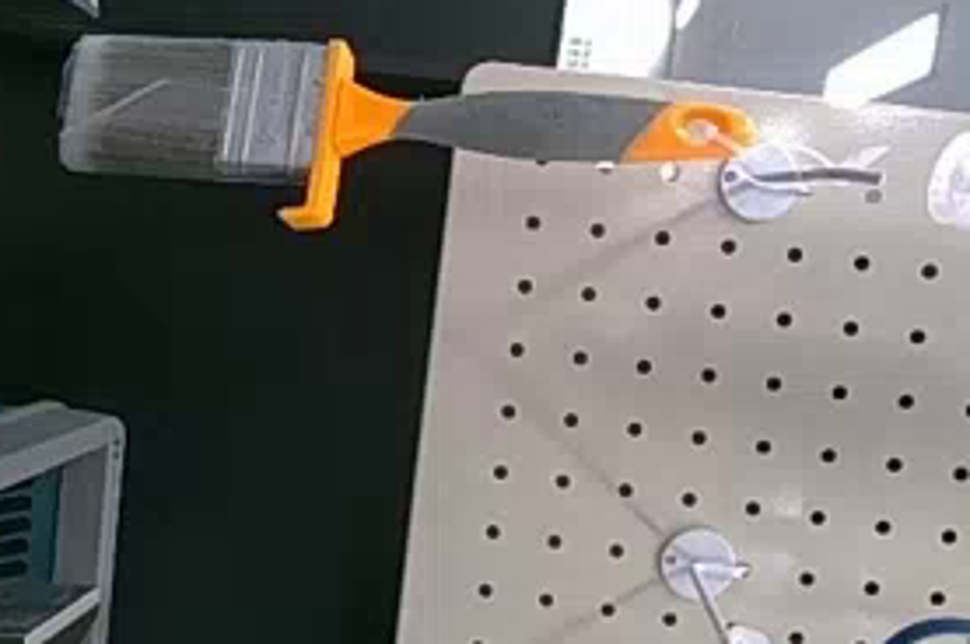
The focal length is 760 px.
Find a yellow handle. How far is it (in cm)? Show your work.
Location: (698, 131)
Opposite edges: (646, 131), (754, 131)
Apparent size = 754 - 646 = 108 px
Actual size: about 3.6 cm
Depth = focal length * actual size / apparent size = 760 * 3.6 / 108 = 25.3 cm
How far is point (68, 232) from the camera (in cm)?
38.1
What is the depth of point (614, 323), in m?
0.34
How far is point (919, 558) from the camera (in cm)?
33.9
